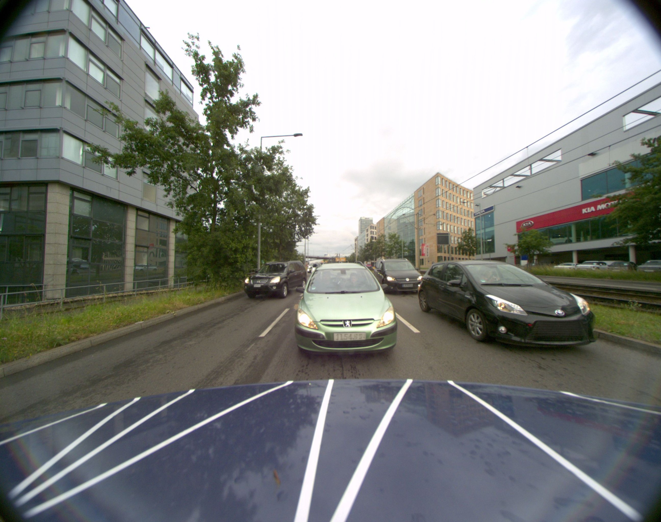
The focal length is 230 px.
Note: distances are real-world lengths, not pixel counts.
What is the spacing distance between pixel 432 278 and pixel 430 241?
7404 cm

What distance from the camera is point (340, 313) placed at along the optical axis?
148 inches

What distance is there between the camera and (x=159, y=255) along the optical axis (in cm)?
2383

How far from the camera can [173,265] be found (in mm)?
25483

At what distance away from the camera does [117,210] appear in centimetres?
1932

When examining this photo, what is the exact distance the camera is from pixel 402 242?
71443 millimetres

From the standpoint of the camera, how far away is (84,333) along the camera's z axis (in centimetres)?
515

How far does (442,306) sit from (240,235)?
9880 mm

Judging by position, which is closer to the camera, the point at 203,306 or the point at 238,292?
the point at 203,306

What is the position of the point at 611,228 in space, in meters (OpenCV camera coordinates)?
(22.40, -2.78, 18.59)

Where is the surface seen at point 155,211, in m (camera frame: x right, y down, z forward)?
(-16.99, -5.03, 22.35)

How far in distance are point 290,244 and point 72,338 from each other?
23.1m

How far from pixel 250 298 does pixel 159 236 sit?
1981 cm

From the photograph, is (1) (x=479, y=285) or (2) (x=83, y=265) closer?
(1) (x=479, y=285)

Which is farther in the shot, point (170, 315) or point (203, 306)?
point (203, 306)

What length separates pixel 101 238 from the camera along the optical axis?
1799cm

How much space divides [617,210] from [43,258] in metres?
39.6

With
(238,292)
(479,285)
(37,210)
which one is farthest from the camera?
(37,210)

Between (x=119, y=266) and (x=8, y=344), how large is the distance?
64.2 ft

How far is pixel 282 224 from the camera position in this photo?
1084 inches

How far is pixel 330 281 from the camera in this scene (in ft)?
19.4

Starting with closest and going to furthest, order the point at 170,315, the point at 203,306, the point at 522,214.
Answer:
the point at 170,315 < the point at 203,306 < the point at 522,214

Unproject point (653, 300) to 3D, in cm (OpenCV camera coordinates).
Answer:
(1178, 134, 850)
